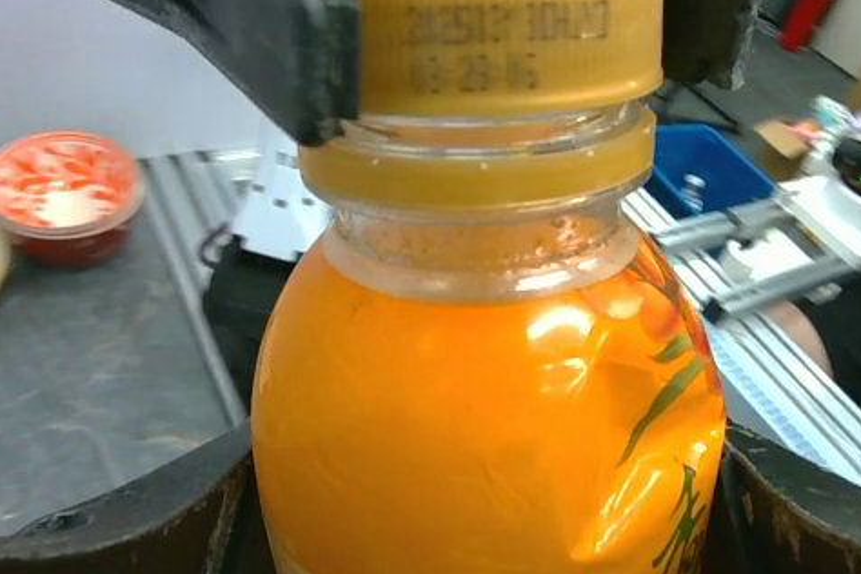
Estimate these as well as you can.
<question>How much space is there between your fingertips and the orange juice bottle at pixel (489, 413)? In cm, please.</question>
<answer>about 7.9 centimeters</answer>
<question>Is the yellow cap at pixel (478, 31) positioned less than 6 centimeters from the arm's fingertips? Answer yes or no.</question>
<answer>no</answer>
